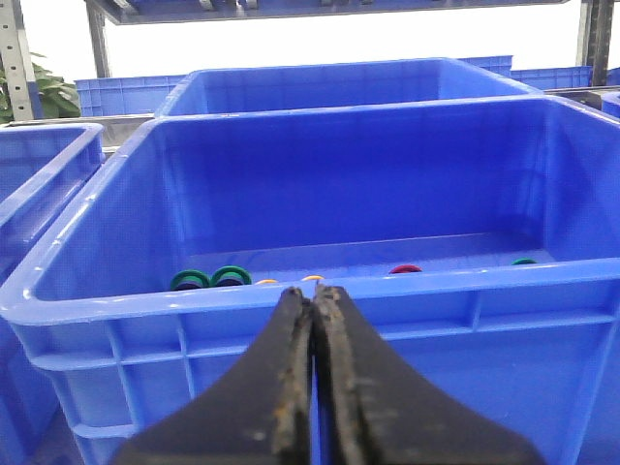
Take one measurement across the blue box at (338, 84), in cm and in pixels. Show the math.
Real size ≈ 42.7 cm
Opposite edges: (169, 94), (501, 76)
Size in the image = √((501 - 169)² + (94 - 76)²) = 332 px
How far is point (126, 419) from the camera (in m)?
0.233
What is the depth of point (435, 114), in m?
0.493
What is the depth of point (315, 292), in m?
0.115
